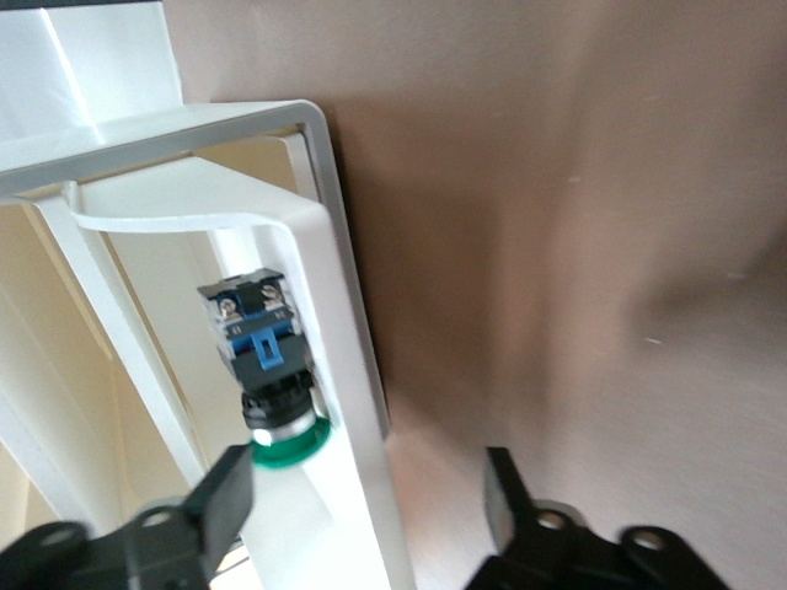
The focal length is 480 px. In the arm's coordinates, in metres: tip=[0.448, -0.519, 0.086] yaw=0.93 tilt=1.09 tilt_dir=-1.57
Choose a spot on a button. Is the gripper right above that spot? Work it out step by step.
Button: pixel (268, 363)
Spot straight below the gripper: (550, 372)
Error right in the image ≈ -0.055 m
Error up in the image ≈ 0.018 m
Image right, in the arm's axes = (cos(yaw), sin(yaw)) = (cos(0.93), sin(0.93)) = (0.598, 0.802)
Image up, in the arm's axes = (-sin(yaw), cos(yaw)) = (-0.802, 0.598)
Move = error right × image right + error up × image up = -0.055 × (0.598, 0.802) + 0.018 × (-0.802, 0.598) = (-0.047, -0.033) m
Goal = tip + move = (0.448, -0.519) + (-0.047, -0.033) = (0.401, -0.552) m
Length of the move = √((-0.047)² + (-0.033)²) = 0.057 m
Lined up (within 0.02 m)? 0.057 ≥ 0.02, so no
